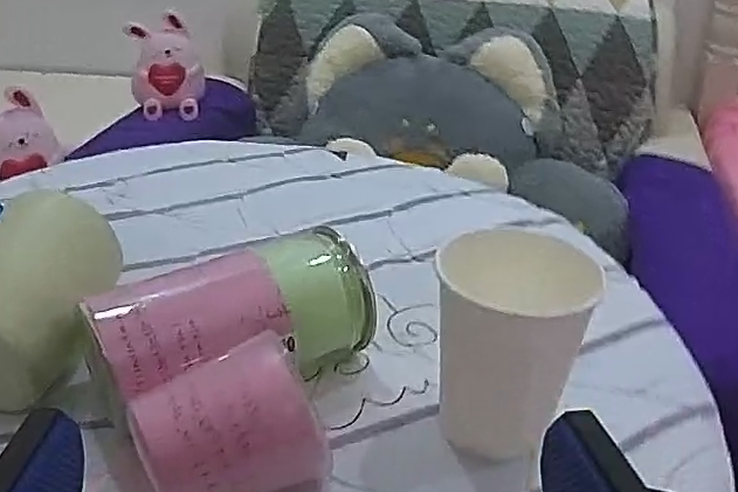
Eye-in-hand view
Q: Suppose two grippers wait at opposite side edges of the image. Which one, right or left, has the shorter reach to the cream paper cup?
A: right
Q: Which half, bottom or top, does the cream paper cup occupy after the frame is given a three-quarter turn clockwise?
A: top
